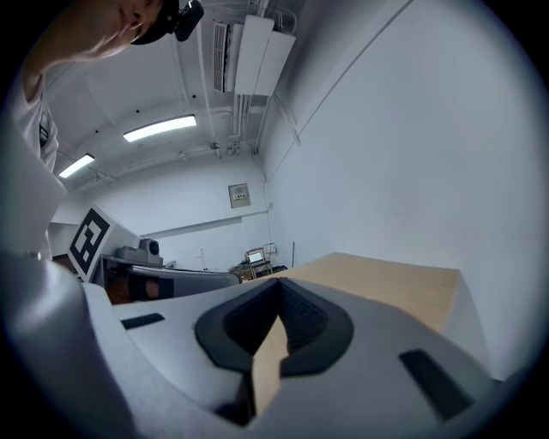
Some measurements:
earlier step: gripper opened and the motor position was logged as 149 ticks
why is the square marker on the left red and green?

it isn't, it's black and white.

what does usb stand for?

universal serial bus

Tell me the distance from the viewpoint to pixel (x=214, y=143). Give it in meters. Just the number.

2.08

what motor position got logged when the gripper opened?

149 ticks

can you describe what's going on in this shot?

it's a wide fisheye view inside a room with pale walls and a high ceiling, with the gripper's grey body and black jaws up close at the bottom. a person leans in at the upper left, near a black and white square marker. there's a light wooden surface on the right and some furniture and equipment further back.

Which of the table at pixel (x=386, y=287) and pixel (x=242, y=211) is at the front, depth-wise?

table at pixel (x=386, y=287)

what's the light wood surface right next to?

the light wood surface is next to the plain wall on the right.

